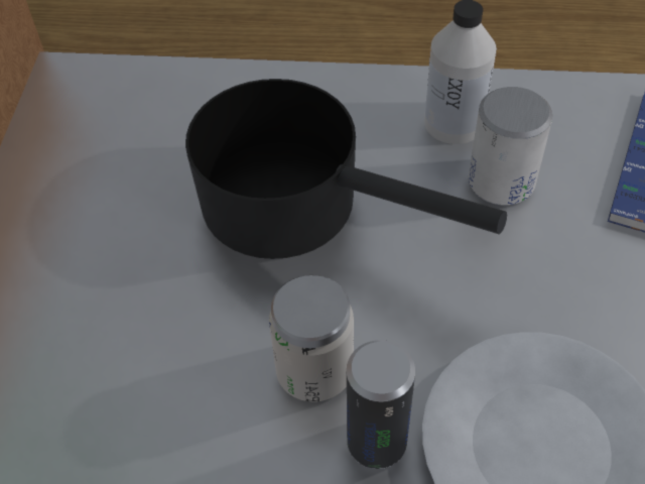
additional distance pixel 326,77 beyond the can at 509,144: 20.9 centimeters
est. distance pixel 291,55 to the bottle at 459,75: 124.9 centimeters
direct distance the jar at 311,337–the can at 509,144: 29.8 centimeters
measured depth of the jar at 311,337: 70.5 centimeters
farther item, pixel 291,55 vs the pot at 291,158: pixel 291,55
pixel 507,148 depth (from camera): 85.4 centimeters
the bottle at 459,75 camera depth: 90.3 centimeters
